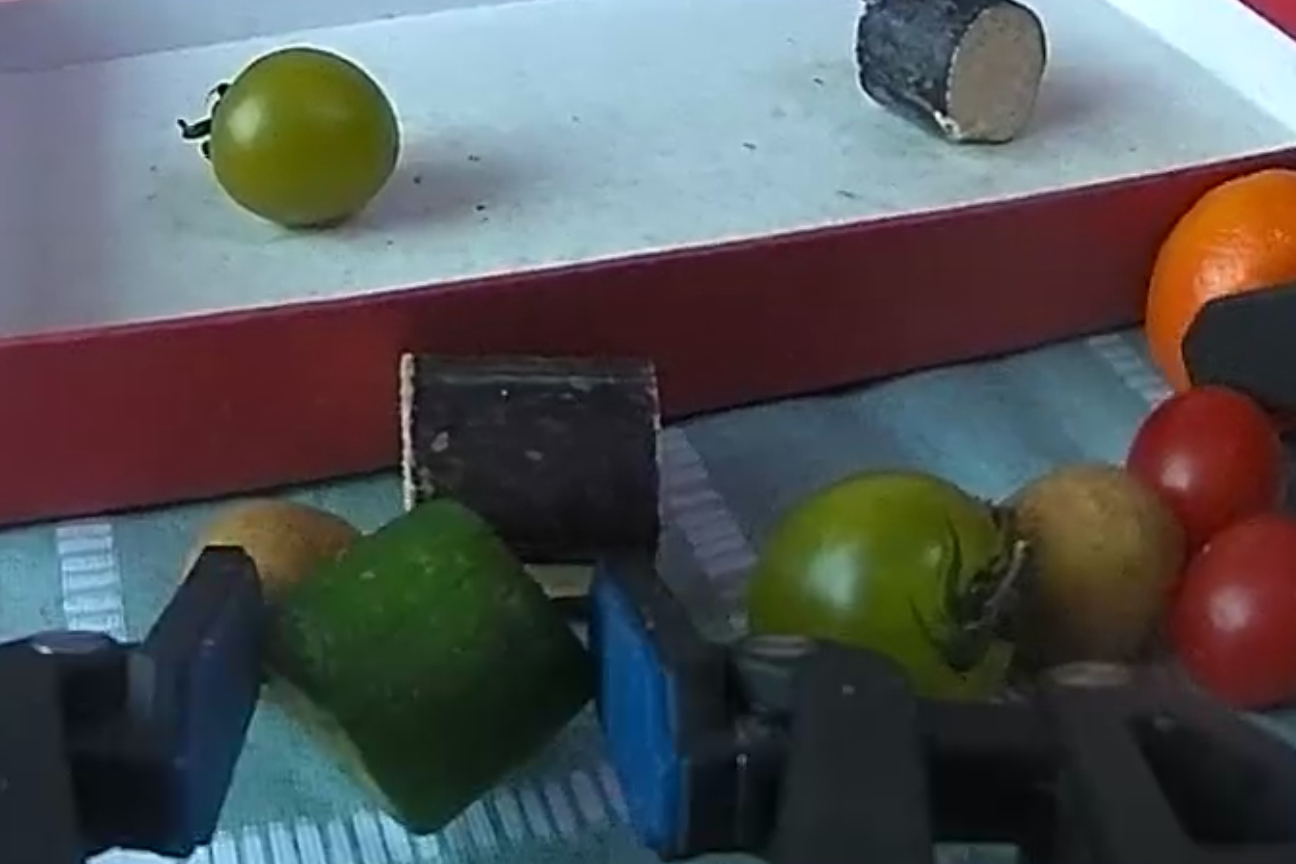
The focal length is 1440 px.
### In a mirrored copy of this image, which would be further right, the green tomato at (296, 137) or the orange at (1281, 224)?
The green tomato.

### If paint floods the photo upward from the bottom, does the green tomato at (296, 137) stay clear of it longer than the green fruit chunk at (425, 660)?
Yes.

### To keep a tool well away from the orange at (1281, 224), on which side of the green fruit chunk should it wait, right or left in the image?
Left.

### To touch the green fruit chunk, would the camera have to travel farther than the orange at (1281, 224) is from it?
No.

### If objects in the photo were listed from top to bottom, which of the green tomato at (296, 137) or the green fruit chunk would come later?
The green fruit chunk.

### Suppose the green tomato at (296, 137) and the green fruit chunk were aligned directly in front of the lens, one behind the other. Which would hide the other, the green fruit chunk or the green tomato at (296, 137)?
The green fruit chunk.

